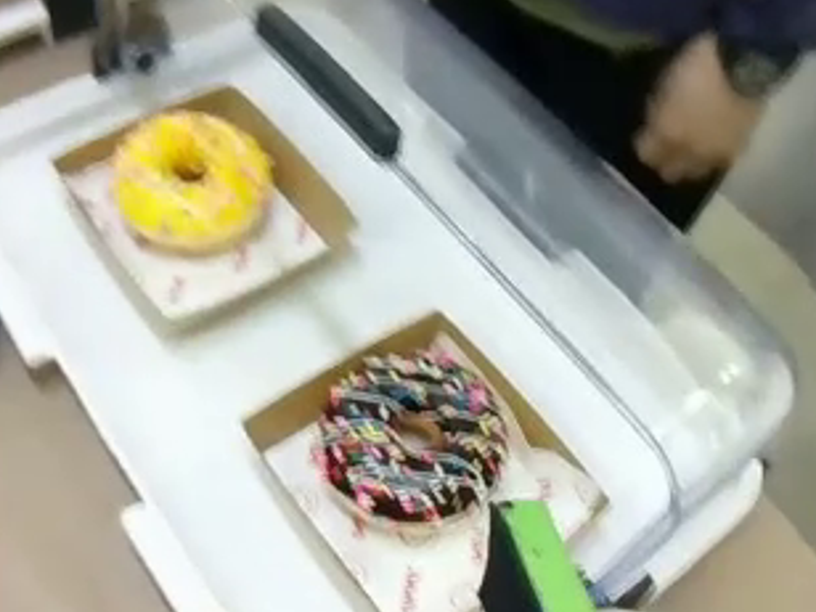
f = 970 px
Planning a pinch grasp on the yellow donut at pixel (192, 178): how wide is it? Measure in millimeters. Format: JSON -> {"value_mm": 91}
